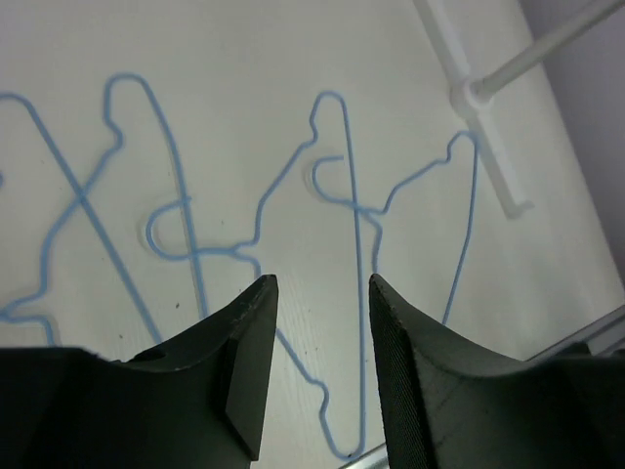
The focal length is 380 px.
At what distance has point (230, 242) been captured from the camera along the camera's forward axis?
0.364m

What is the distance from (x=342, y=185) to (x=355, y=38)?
20.8 centimetres

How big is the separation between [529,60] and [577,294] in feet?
1.157

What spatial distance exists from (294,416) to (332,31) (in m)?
0.444

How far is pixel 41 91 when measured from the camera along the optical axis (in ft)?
1.056

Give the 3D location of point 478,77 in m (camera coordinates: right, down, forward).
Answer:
(0.248, -0.243, 0.584)

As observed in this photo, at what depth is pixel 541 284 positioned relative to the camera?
1.781 feet

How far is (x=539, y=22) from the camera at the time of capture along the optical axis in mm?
700

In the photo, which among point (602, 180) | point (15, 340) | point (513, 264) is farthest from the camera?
point (602, 180)

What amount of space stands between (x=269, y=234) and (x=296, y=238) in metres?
0.029

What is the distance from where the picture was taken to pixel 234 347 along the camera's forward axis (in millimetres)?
81

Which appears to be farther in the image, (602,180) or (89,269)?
(602,180)

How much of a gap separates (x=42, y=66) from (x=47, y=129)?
58mm

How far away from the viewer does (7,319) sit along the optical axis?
0.279 meters

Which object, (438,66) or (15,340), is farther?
(438,66)

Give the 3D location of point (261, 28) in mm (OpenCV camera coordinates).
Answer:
(-64, -235, 432)

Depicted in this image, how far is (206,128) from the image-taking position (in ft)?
1.240

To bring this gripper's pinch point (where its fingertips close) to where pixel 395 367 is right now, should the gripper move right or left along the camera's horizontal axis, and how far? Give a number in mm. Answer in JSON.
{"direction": "right", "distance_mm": 17}

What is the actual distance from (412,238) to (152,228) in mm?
288

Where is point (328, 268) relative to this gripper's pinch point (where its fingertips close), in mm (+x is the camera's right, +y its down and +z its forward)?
(11, 16, 253)

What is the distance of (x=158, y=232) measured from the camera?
33.8 centimetres

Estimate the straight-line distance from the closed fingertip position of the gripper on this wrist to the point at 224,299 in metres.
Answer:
0.222

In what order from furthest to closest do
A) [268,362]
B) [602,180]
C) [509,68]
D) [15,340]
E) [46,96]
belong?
[602,180]
[509,68]
[46,96]
[15,340]
[268,362]

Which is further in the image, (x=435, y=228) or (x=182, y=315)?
(x=435, y=228)

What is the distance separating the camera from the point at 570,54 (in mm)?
665

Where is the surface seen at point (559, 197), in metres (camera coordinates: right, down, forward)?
(0.387, -0.060, 0.605)

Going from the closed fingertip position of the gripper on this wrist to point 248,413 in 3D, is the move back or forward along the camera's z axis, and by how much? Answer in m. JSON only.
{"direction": "back", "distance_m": 0.055}
